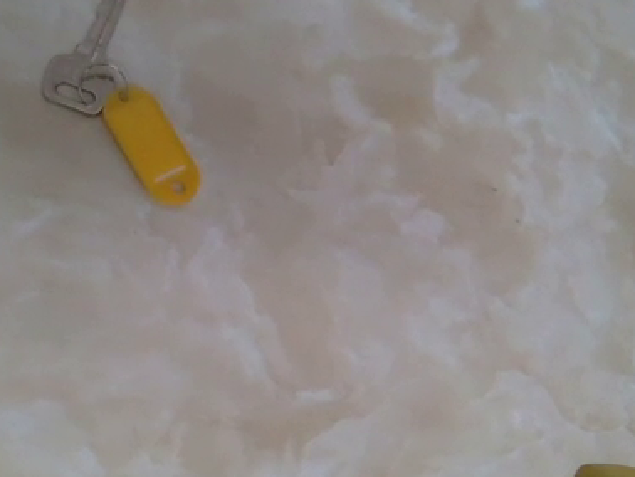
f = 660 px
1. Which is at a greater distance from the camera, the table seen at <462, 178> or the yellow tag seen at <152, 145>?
The table lies farther out.
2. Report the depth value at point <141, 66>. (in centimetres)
Looks like 24.9 cm.
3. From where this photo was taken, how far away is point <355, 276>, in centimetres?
It's about 26.3 cm away.
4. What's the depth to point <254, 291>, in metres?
That's 0.245 m.
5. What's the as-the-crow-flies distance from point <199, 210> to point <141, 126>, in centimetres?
Somewhere around 3.7 cm.
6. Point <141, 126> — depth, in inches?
It's 9.4 in away.
